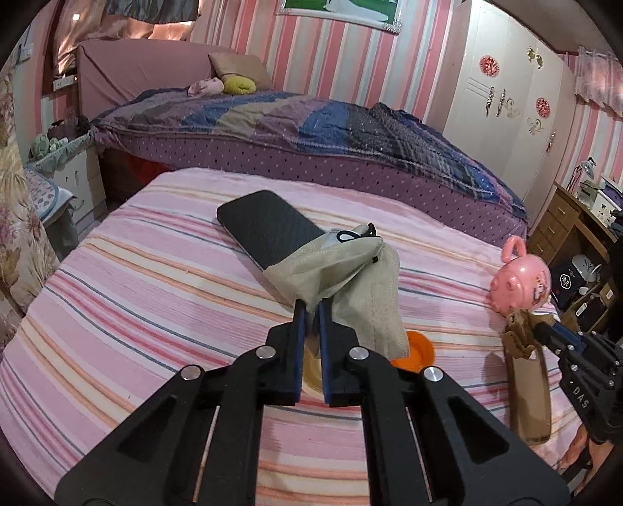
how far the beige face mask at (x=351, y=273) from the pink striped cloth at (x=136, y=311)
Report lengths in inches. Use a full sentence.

Between the beige face mask at (x=351, y=273) and the pink striped cloth at (x=136, y=311), the distance is 6.7 inches.

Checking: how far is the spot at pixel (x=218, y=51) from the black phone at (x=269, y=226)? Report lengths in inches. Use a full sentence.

The distance of the spot at pixel (x=218, y=51) from the black phone at (x=269, y=226) is about 99.9 inches.

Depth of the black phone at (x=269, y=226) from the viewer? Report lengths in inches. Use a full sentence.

From where the picture was taken, the black phone at (x=269, y=226) is about 9.7 inches away.

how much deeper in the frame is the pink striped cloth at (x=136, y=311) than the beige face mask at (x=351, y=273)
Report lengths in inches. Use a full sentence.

Taking the beige face mask at (x=351, y=273) as the reference, the pink striped cloth at (x=136, y=311) is farther away by 0.8 inches.

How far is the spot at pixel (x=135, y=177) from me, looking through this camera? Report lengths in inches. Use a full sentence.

Seen from the camera, the spot at pixel (x=135, y=177) lies at a depth of 34.1 inches.

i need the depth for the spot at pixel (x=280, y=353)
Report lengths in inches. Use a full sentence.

From the look of it, the spot at pixel (x=280, y=353) is 3.1 inches from the camera.

